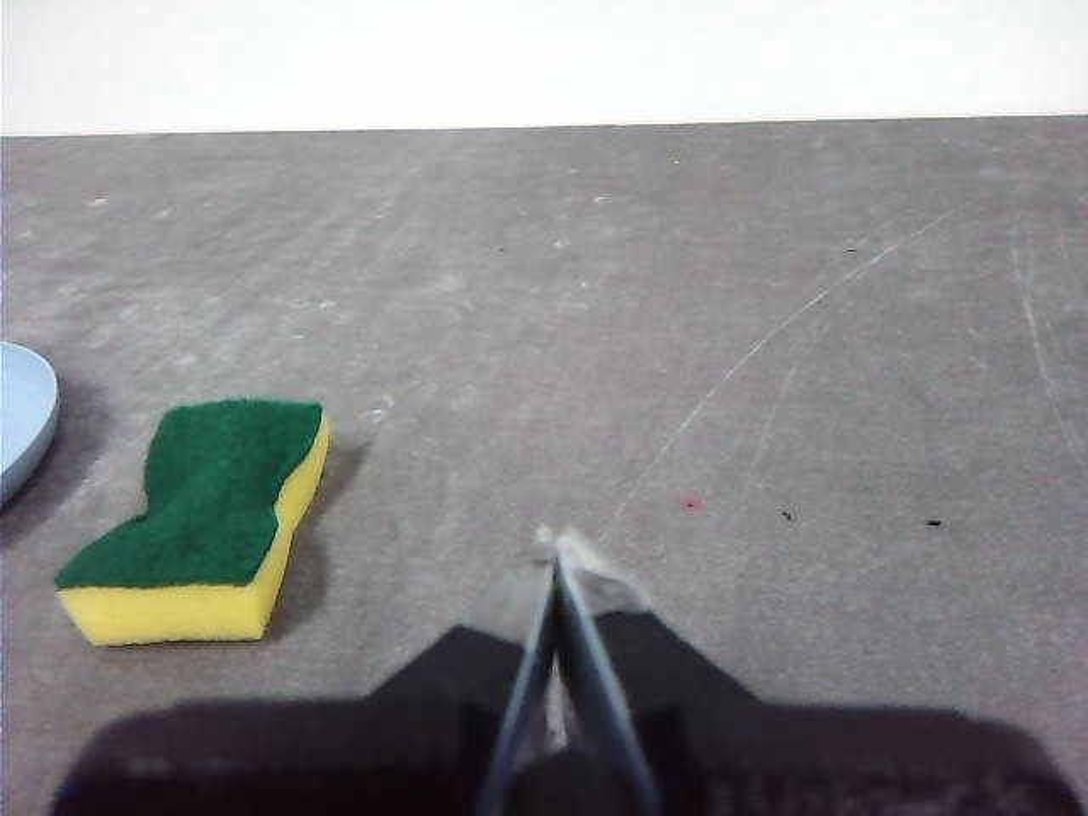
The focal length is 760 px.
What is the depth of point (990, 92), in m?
0.686
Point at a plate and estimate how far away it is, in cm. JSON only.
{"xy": [28, 381], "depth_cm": 37.9}
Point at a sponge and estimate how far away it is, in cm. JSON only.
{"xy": [191, 570], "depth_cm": 25.1}
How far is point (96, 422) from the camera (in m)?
0.381
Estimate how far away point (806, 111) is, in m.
0.718
